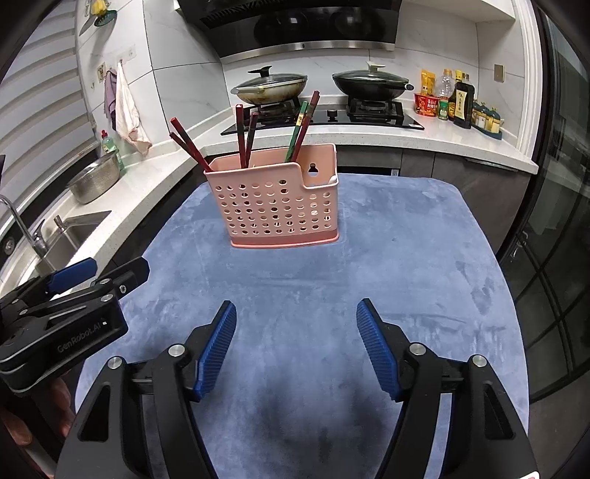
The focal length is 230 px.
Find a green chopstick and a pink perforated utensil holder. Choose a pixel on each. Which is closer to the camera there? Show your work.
Green chopstick: pixel (304, 105), depth ≈ 27.6 cm
Pink perforated utensil holder: pixel (273, 203), depth ≈ 31.8 cm
Depths: 27.6 < 31.8
Closer to the camera: green chopstick
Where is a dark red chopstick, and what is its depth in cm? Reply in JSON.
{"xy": [238, 107], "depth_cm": 19.5}
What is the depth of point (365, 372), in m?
0.220
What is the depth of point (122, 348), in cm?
26.0
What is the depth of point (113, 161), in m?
0.597
